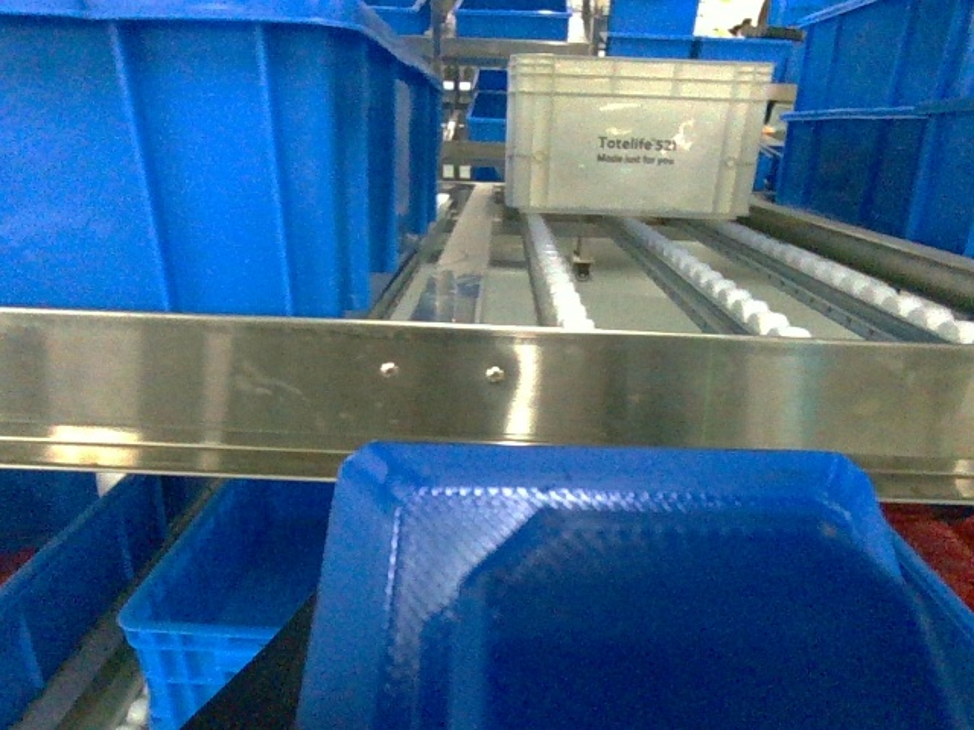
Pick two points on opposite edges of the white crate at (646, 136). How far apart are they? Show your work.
Physical size ≈ 37.4 cm
Edges: (507, 132), (758, 141)
Size in pixels = sqrt((758 - 507)^2 + (141 - 132)^2) = 251 px
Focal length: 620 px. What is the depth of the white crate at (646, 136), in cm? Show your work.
Distance from the camera = focal length * physical size / size in pixels = 620 * 37.4 / 251 = 92.4 cm
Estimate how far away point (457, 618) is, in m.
0.06
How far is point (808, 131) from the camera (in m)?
1.06
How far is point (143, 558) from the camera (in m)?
0.93
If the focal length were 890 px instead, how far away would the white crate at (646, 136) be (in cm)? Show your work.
Distance from the camera = focal length * physical size / size in pixels = 890 * 37.4 / 251 = 132.6 cm
